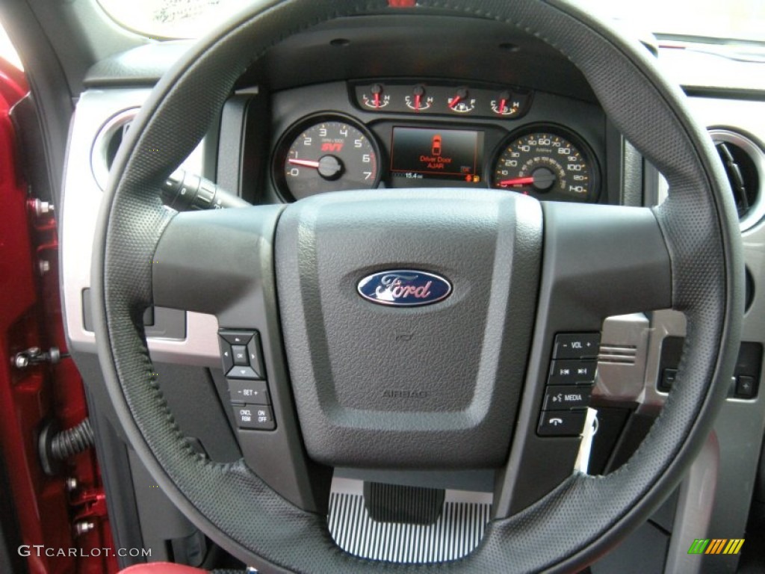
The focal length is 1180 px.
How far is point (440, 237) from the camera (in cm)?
89.0
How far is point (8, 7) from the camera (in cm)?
113.3
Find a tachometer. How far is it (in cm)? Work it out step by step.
Location: (326, 158)
Edge pixels: (274, 166), (376, 150)
Apparent size = sqrt((376 - 274)^2 + (166 - 150)^2) = 103 px
Real size: about 10.9 cm
Distance from the camera = focal length * real size / apparent size = 1180 * 10.9 / 103 = 124.9 cm
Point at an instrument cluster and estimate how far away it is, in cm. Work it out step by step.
Location: (435, 145)
Edge pixels: (279, 142), (591, 149)
Apparent size = sqrt((591 - 279)^2 + (149 - 142)^2) = 312 px
Real size: about 32.4 cm
Distance from the camera = focal length * real size / apparent size = 1180 * 32.4 / 312 = 122.5 cm
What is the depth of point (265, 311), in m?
0.888
